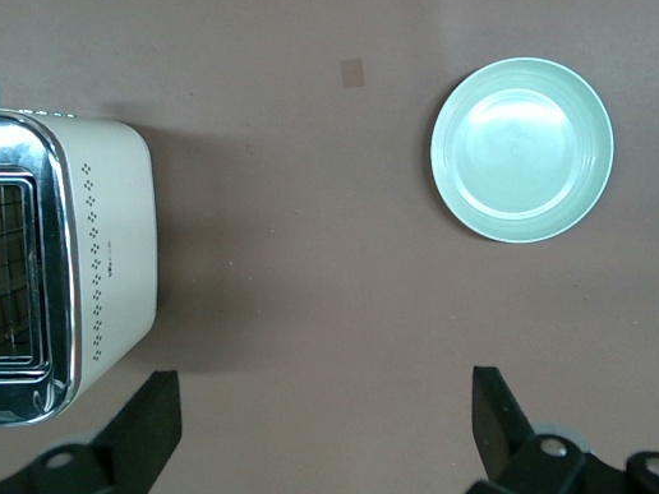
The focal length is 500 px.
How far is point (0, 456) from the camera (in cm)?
57.3
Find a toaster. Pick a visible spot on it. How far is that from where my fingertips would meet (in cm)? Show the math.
Where the fingertips would meet: pixel (329, 380), depth ≈ 16.4 cm
Toaster: pixel (101, 252), depth ≈ 41.2 cm
Forward = object depth - fingertip depth = 41.2 - 16.4 = 24.8 cm
Right of the fingertips ≈ -20.7 cm
Down from the fingertips ≈ -1.3 cm
Straight-line distance = √(forward² + right² + down²) = √(24.8² + (-20.7)² + (-1.3)²) = 32.3 cm
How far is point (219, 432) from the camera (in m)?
0.576
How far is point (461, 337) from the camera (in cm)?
57.0
